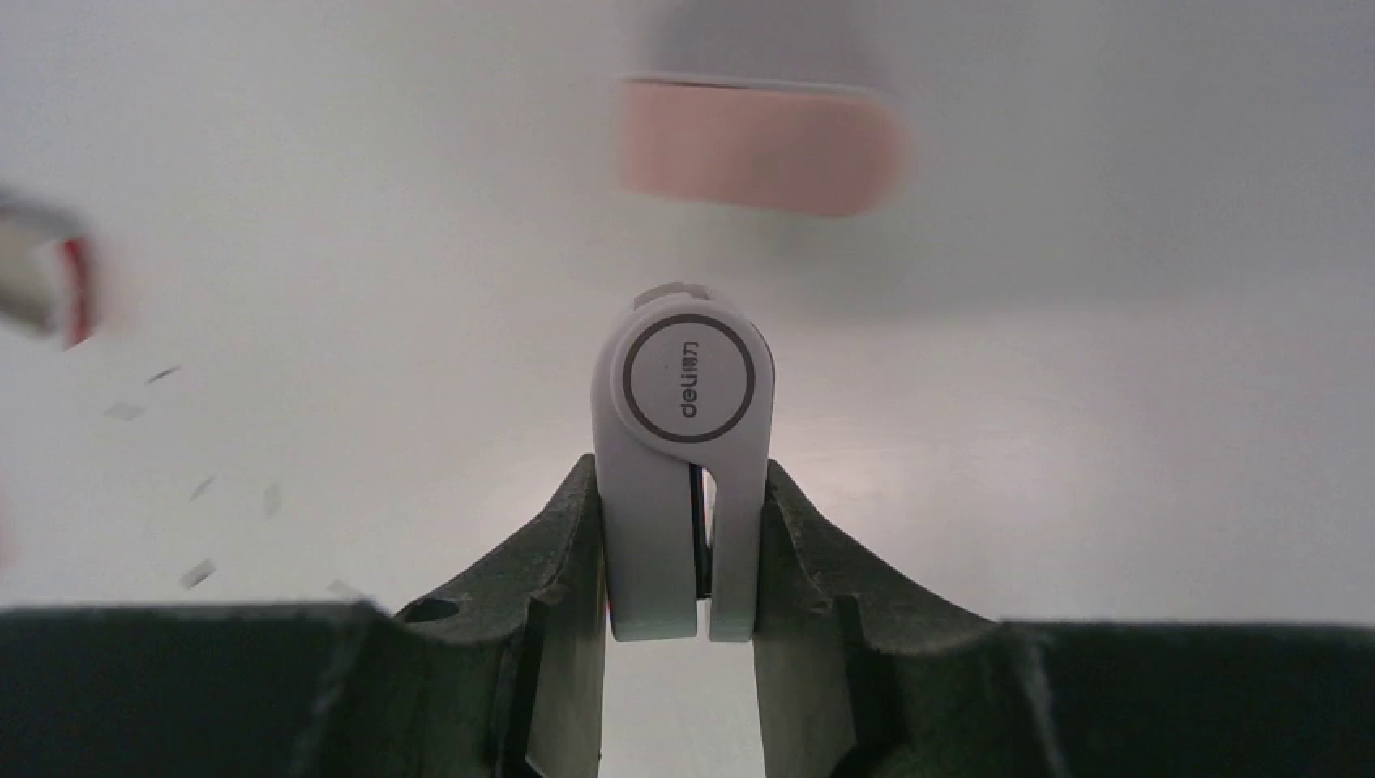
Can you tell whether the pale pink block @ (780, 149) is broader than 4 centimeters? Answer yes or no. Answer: No.
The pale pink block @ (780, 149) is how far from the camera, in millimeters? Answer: It's 134 millimeters away.
